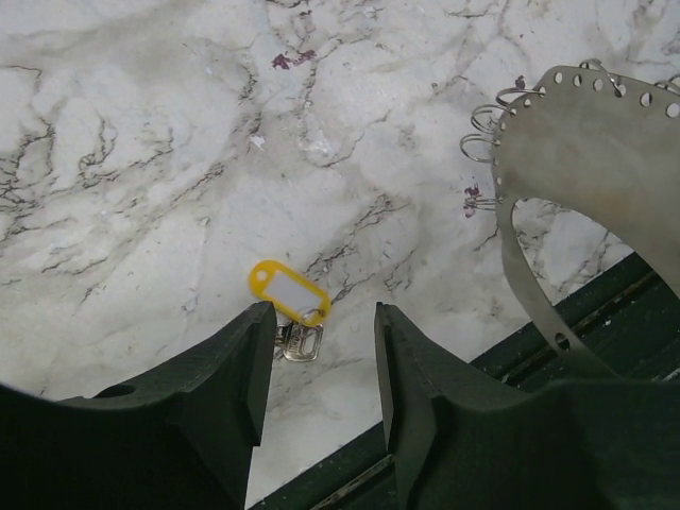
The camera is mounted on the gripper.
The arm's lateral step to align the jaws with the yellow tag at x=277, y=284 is 1 inch left.
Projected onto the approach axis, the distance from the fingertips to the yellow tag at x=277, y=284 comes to 2 inches.
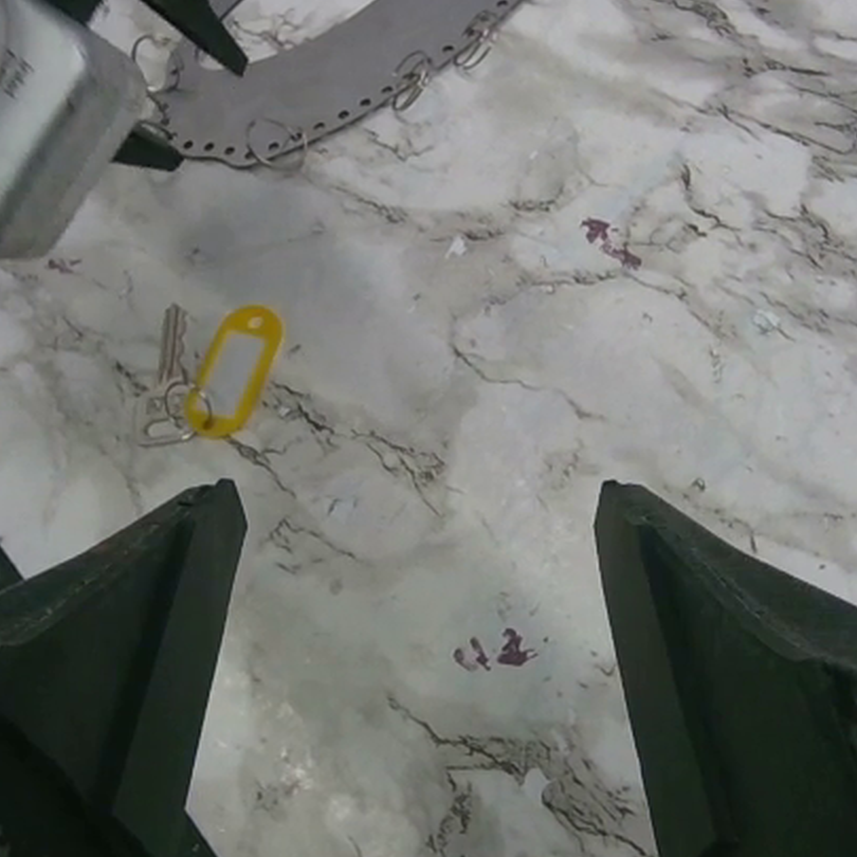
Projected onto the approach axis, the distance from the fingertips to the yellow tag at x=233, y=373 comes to 4 inches.
